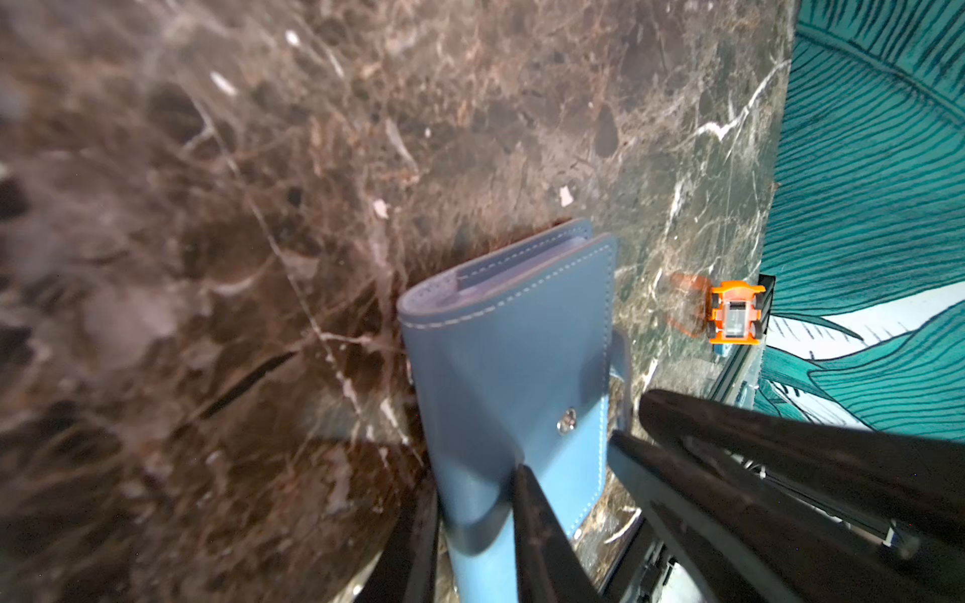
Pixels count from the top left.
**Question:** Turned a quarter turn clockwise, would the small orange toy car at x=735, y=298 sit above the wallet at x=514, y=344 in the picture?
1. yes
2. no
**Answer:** 2

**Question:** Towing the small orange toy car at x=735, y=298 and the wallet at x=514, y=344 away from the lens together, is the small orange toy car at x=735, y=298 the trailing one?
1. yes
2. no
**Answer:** 2

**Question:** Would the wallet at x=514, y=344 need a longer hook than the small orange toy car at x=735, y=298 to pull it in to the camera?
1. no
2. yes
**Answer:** 1

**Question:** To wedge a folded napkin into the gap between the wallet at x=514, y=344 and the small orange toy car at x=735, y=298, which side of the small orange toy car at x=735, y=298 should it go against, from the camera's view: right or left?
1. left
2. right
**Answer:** 1

